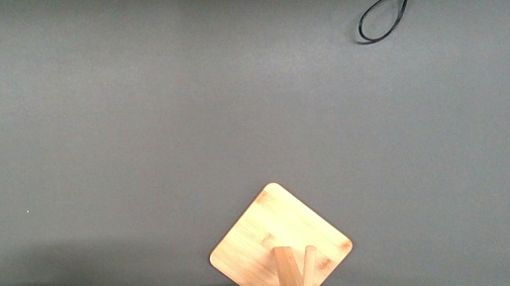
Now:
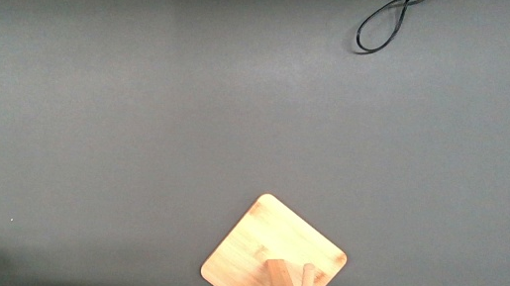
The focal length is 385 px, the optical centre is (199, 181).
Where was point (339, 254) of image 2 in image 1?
[344, 241]
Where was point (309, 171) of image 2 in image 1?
[314, 160]
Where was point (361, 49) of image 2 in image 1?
[364, 39]
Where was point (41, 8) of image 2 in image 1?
[51, 7]
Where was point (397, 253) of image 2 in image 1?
[402, 240]
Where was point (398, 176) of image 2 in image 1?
[402, 164]
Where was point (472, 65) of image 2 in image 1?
[476, 52]
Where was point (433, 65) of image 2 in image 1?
[436, 53]
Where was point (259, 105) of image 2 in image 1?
[264, 96]
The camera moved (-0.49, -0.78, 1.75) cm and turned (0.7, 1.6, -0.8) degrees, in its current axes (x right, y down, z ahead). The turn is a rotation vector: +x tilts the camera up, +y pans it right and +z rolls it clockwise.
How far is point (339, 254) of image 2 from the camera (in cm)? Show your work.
Same point in image 1: (344, 241)
Lens distortion: small
Corrected for the turn = (344, 241) rotated by (-0.7, -1.6, 0.8) degrees = (331, 247)
Parallax in x = 331 − 339 = -8 px, too small to triangulate
Depth by eye ≈ 56.6 cm
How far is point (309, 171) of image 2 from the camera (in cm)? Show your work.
Same point in image 1: (314, 160)
Lens distortion: small
Corrected for the turn = (314, 160) rotated by (-0.7, -1.6, 0.8) degrees = (303, 166)
Parallax in x = 303 − 309 = -6 px, too small to triangulate
Depth by eye ≈ 56.2 cm
